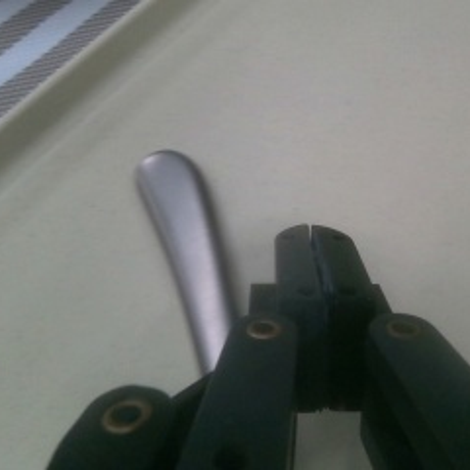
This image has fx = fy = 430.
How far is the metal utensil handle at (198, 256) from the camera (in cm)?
11.3
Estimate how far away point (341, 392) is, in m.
0.075
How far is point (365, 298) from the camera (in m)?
0.072
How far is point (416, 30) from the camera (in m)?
0.149
